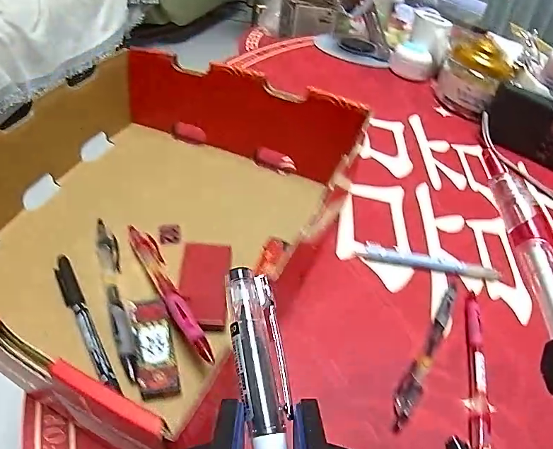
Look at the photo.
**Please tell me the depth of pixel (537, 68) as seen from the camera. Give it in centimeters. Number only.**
50.3

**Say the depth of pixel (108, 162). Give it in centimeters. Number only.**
39.0

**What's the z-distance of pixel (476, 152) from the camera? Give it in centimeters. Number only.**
50.6

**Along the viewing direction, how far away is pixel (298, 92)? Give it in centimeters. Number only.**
54.2

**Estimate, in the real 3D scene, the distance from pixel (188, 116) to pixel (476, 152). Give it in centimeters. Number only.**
34.9

